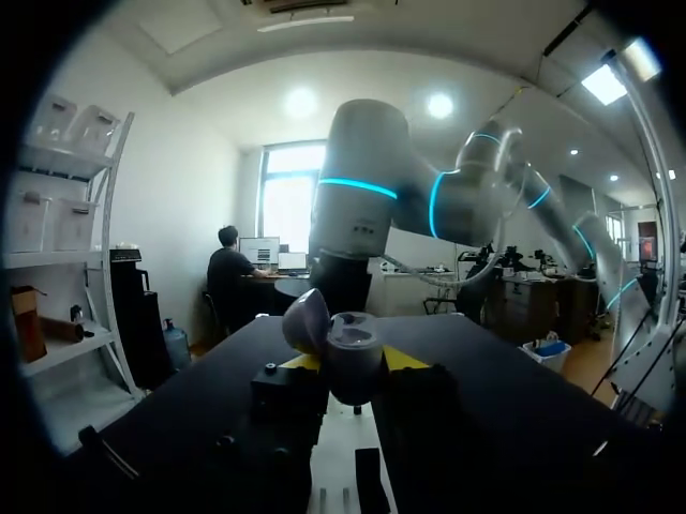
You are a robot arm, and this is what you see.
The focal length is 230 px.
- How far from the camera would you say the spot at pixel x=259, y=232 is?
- Estimated at 298.0 cm.
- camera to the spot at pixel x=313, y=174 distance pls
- Roughly 292.0 cm.
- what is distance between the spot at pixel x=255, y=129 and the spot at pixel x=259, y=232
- Close to 145.5 cm.
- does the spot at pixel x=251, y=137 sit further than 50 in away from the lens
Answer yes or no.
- yes
